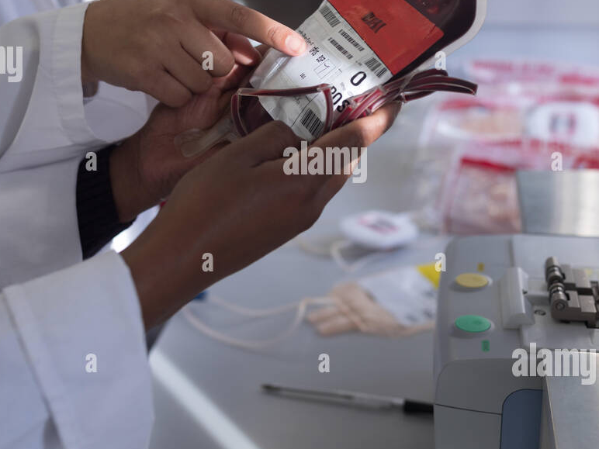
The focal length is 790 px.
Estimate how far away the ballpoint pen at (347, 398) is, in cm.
95.1
